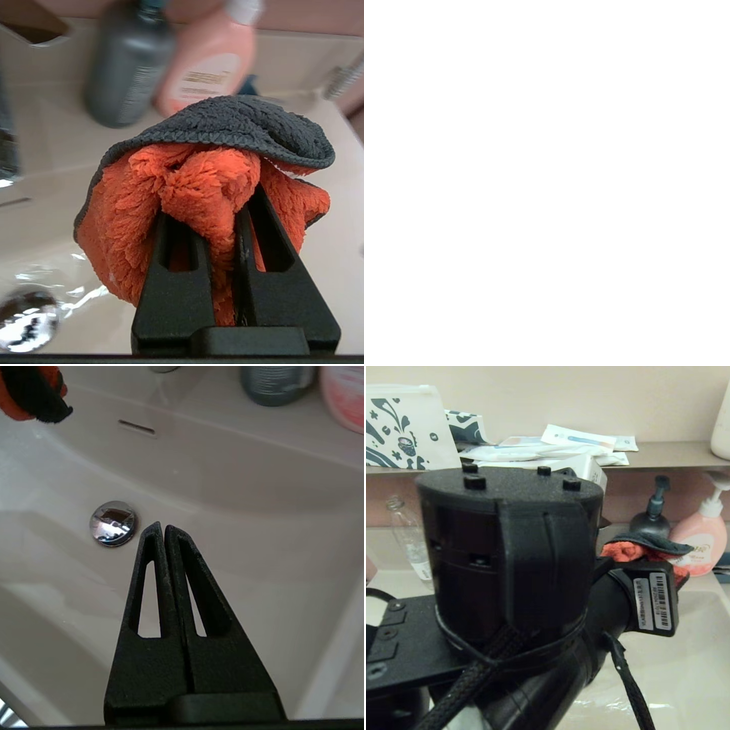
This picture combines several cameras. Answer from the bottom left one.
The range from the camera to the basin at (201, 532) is 42.8 centimetres.
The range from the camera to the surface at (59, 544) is 47.8 centimetres.
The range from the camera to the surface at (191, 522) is 44.1 centimetres.
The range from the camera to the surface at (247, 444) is 33.7 centimetres.
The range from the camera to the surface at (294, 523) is 36.3 centimetres.
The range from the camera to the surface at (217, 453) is 36.6 centimetres.
